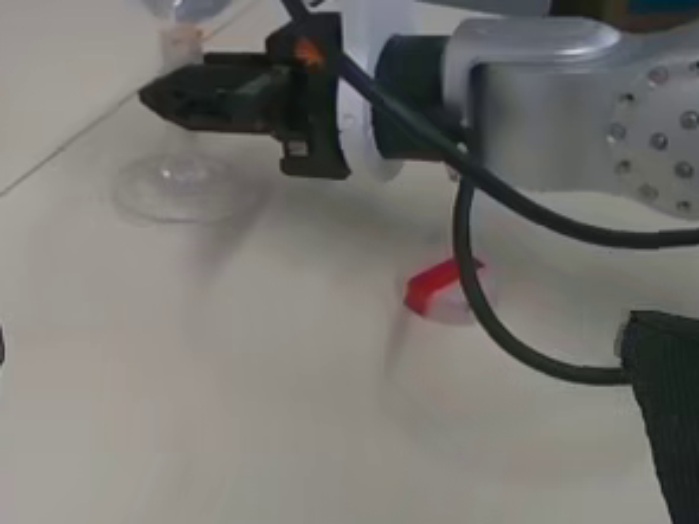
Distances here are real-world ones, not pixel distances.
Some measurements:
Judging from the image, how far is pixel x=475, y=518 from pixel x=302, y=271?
around 129 millimetres
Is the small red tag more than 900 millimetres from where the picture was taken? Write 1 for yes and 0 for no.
0
